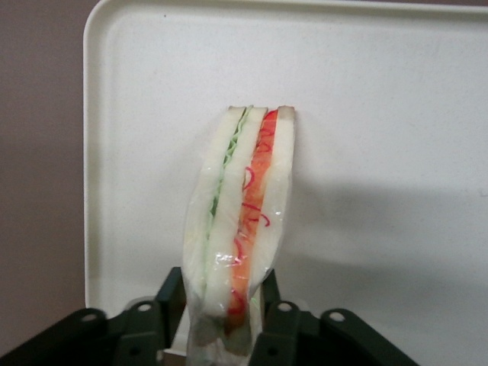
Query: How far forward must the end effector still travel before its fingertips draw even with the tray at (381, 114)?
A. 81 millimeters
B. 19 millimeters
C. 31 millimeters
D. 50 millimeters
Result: D
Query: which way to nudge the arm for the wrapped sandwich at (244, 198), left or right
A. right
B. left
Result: A
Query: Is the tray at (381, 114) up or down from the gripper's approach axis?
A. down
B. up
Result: B
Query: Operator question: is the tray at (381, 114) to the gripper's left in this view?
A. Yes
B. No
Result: B
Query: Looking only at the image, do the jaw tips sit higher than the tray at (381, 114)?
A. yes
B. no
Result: B
